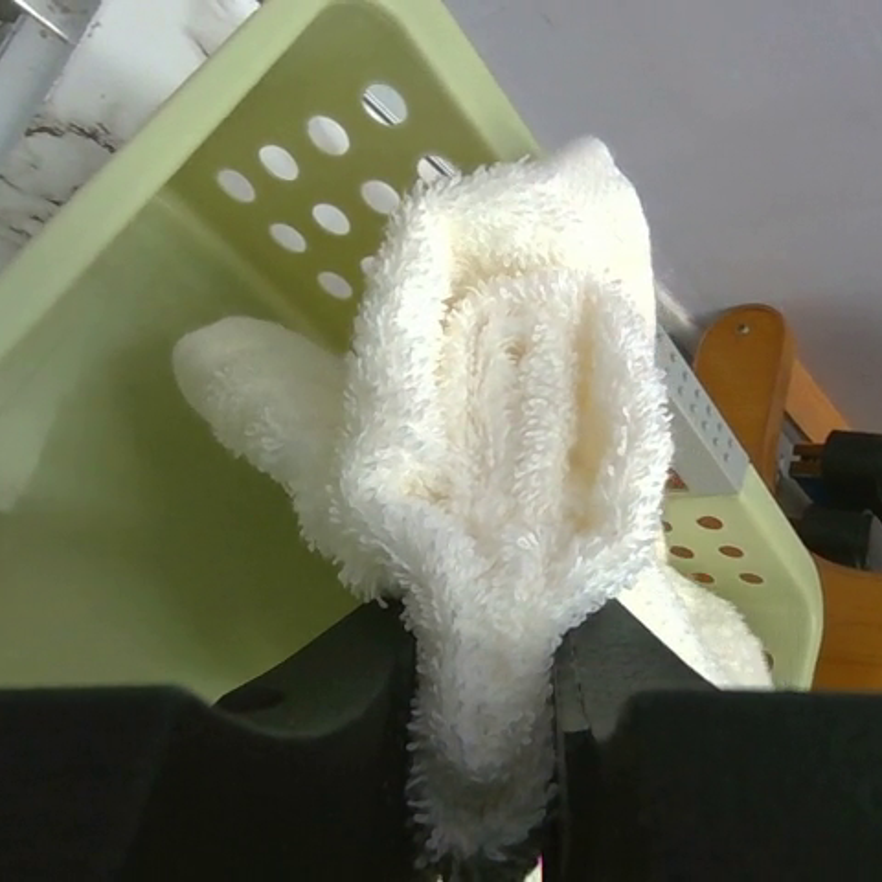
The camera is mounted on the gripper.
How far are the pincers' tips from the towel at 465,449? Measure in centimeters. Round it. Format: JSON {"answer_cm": 5}
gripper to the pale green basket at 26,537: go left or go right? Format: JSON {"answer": "left"}
